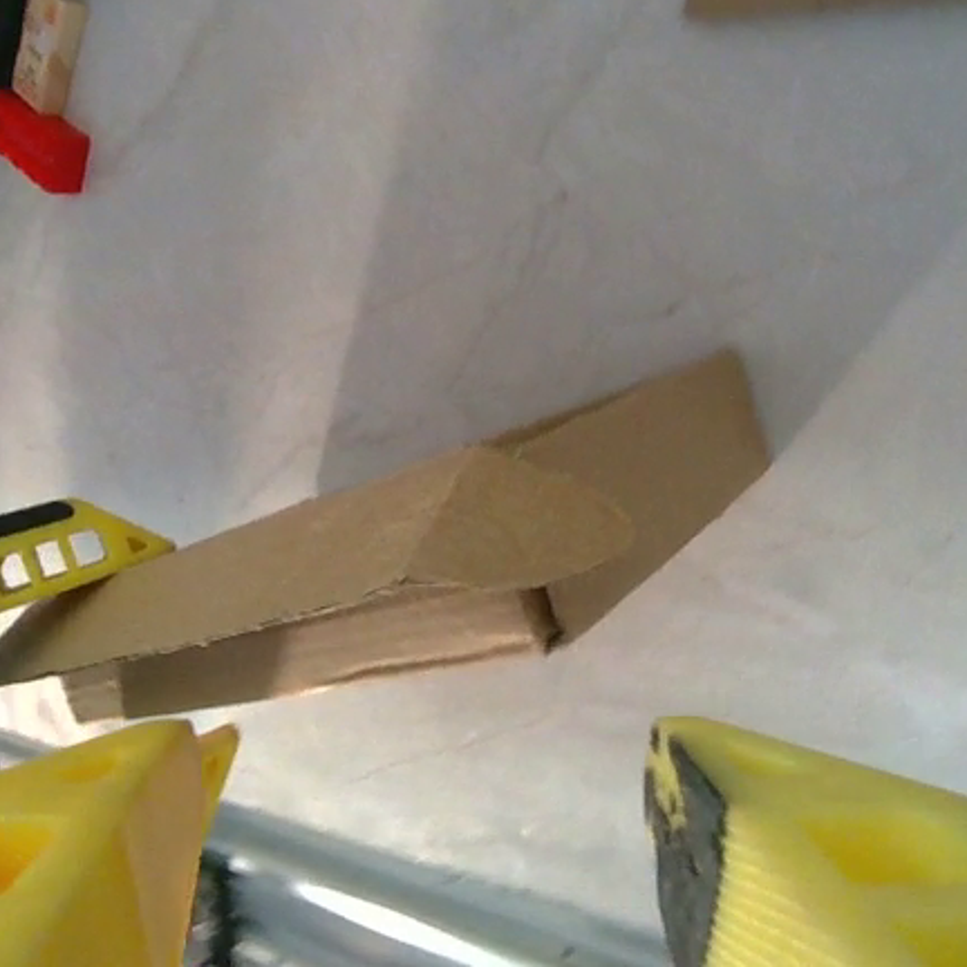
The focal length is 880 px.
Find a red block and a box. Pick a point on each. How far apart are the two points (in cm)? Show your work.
Red block: pixel (45, 148), depth ≈ 45.0 cm
Box: pixel (498, 547), depth ≈ 15.4 cm
Difference across the image ≈ 26.1 cm
Depth difference = 45.0 - 15.4 = 29.6 cm
Distance = sqrt(difference across the image^2 + depth difference^2) = sqrt(26.1^2 + 29.6^2) = 39.5 cm
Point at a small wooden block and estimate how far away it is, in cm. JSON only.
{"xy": [54, 16], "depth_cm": 43.3}
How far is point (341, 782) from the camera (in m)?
0.431
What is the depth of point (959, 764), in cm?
25.8
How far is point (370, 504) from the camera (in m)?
0.181
